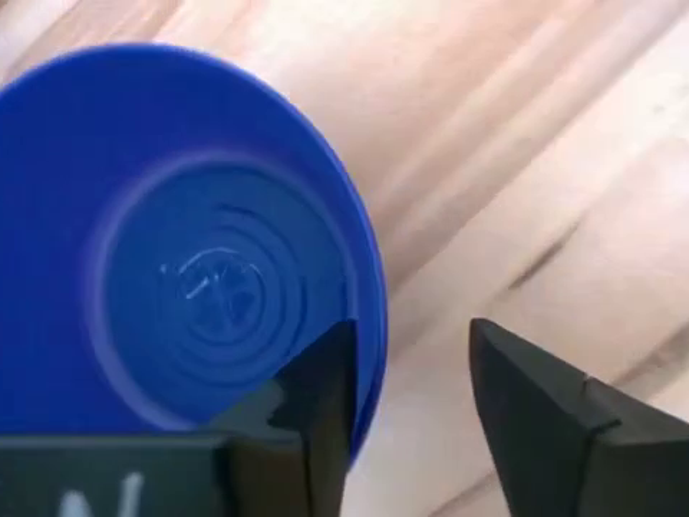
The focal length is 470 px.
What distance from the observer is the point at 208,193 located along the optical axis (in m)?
0.133

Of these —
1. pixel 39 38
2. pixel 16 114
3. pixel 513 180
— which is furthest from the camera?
pixel 39 38

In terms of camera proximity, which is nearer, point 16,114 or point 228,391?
point 16,114

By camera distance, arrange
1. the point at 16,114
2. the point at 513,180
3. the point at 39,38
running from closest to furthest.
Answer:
the point at 16,114
the point at 513,180
the point at 39,38

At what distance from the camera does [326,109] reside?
0.442 feet

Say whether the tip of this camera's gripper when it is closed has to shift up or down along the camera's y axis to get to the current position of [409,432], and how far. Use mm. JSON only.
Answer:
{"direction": "down", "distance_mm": 29}

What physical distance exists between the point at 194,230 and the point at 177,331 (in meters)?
0.030

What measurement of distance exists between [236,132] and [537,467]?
0.100m

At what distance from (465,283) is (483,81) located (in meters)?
0.055

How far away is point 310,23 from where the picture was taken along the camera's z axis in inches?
5.34

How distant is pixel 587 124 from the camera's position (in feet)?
0.389

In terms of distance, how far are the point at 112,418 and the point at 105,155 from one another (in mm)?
70

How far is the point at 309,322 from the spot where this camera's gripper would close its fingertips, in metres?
0.034

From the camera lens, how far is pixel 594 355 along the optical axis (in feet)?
0.389

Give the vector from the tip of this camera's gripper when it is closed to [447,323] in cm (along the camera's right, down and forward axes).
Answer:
(1.1, -0.2, 1.9)

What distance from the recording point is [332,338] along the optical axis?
0.094m

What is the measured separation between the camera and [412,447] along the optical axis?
0.130m

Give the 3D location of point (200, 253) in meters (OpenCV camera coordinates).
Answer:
(-0.041, -0.001, 0.137)

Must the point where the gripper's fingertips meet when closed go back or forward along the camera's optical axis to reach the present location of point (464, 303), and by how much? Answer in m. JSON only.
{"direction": "forward", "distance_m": 0.018}

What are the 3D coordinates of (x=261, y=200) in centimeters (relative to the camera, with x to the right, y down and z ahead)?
(-2.3, -1.6, 13.1)

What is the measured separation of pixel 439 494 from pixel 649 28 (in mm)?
137

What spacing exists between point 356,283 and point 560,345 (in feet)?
0.187

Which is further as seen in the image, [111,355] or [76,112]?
[111,355]

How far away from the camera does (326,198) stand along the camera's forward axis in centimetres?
12.3

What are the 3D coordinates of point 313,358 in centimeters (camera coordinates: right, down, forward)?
(-0.5, 1.8, 8.4)

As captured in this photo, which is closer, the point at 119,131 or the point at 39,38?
the point at 119,131

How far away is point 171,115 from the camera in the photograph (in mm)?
114
